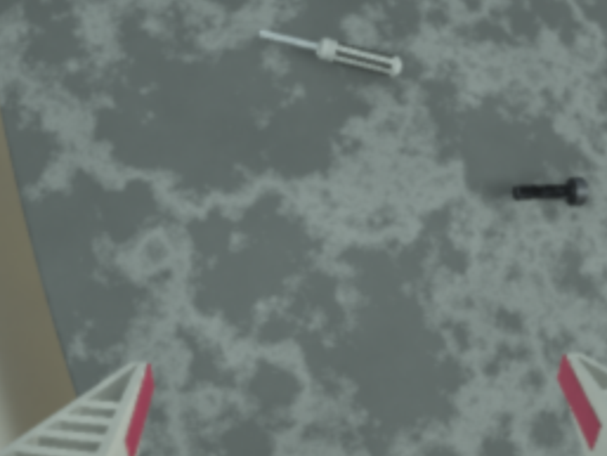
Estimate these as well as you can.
In camera coordinates, the spot at pixel (209, 230) has a depth of 310 millimetres.
distance from the bolt at (553, 192) to the screwdriver at (346, 55) is roughly 129 millimetres
The camera is separated from the spot at pixel (407, 438) by 289 millimetres.
The distance from the spot at pixel (407, 438) to the spot at pixel (400, 424) is 7 millimetres.
Judging by eye, the screwdriver at (346, 55) is 332 millimetres from the camera.
distance from the spot at pixel (209, 230) to the spot at pixel (100, 81) is roughly 100 millimetres
The estimated depth of the spot at pixel (400, 424) from the camera is 291 millimetres.
The camera sees the bolt at (553, 192) at a depth of 319 millimetres.
